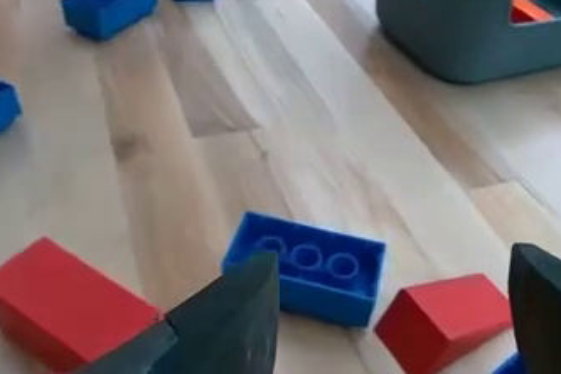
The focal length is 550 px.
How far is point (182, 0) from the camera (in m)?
0.44
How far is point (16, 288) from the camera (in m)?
0.19
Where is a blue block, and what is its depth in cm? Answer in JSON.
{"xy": [329, 261], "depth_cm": 23.0}
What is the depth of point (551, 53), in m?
0.40
